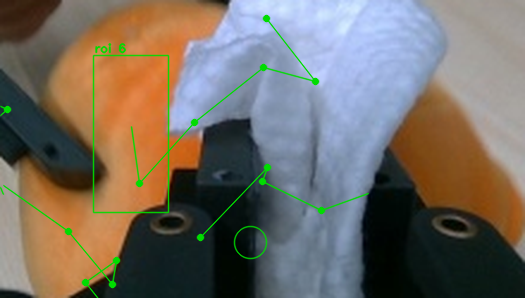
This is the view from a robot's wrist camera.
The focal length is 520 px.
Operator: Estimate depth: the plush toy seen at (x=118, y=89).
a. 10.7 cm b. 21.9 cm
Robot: a. 10.7 cm
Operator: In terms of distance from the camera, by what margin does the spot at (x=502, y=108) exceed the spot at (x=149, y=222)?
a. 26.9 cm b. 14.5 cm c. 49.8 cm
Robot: b. 14.5 cm
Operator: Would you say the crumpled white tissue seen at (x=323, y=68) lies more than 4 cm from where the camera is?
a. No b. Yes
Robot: b. Yes
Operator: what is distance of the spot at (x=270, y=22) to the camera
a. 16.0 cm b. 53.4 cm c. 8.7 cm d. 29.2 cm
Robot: c. 8.7 cm
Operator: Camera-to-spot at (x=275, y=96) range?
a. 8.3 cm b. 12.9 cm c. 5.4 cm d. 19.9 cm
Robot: a. 8.3 cm
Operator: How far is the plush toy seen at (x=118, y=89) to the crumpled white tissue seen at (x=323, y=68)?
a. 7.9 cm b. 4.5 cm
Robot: b. 4.5 cm
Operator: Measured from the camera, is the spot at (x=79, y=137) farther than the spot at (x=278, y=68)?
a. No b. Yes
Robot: b. Yes
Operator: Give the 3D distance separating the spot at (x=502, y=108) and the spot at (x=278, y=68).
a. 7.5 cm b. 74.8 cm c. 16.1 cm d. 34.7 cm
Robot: c. 16.1 cm
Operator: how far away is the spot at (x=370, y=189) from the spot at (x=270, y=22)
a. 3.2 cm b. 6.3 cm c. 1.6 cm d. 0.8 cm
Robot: a. 3.2 cm
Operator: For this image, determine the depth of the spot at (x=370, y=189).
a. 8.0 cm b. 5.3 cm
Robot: a. 8.0 cm
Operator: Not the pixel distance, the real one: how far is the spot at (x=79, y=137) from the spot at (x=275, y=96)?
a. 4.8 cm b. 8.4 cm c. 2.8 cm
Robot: a. 4.8 cm
